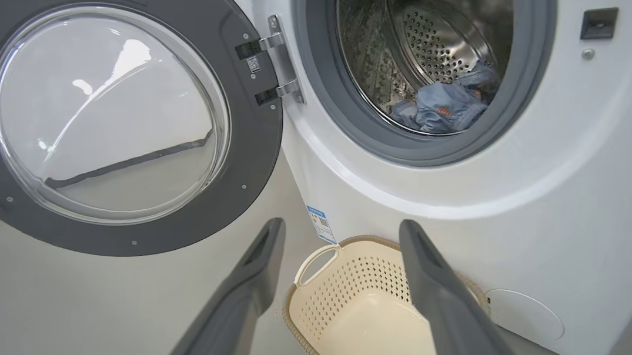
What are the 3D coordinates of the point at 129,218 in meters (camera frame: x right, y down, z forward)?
(-0.278, 0.062, 0.440)

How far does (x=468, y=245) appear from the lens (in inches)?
14.94

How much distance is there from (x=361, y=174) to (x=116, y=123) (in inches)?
14.14

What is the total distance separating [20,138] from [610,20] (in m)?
0.595

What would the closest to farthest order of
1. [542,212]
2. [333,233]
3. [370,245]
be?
[542,212] → [370,245] → [333,233]

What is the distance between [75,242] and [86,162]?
0.480 feet

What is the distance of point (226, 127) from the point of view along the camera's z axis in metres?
0.453

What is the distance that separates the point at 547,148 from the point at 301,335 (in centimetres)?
39.7

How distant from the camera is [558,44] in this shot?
21.6cm

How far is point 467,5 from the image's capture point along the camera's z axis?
0.522 m

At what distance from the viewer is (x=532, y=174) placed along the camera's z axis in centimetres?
28.3

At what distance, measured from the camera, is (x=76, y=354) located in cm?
64.2

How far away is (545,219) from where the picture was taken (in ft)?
0.927

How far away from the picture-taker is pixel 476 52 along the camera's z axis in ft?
1.803

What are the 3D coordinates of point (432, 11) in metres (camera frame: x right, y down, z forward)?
(0.238, -0.338, 0.565)

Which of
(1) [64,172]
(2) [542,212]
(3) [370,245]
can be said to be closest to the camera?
(2) [542,212]

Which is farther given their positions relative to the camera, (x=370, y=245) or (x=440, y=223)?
(x=370, y=245)

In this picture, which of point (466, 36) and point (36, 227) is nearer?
point (36, 227)

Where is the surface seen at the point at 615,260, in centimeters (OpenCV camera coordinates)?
(29.0, 8.1, 25.0)

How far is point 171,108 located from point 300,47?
8.00 inches

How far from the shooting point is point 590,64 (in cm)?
20.7

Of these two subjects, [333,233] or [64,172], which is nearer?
[64,172]

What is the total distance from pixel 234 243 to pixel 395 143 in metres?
0.596
